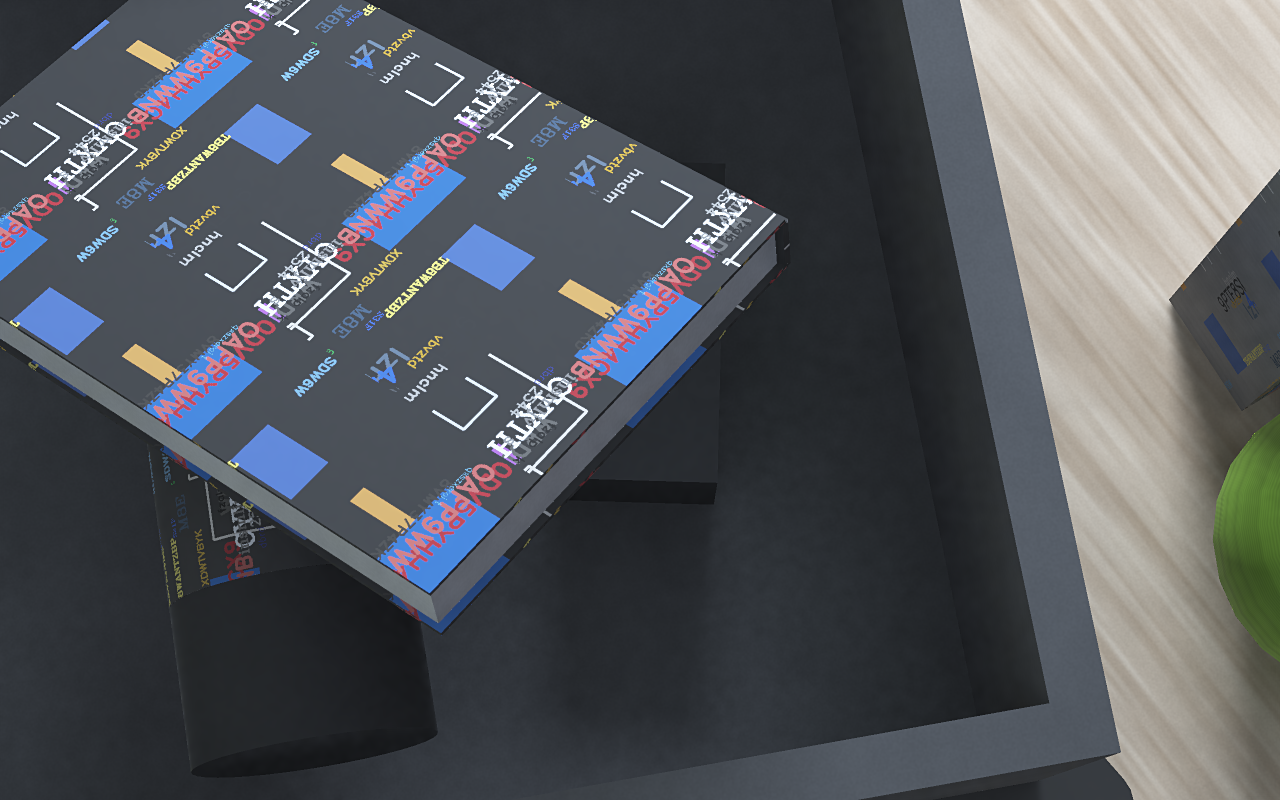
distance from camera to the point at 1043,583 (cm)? 57.3
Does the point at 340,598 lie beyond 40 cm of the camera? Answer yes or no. Yes
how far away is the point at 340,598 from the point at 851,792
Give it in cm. 12.8
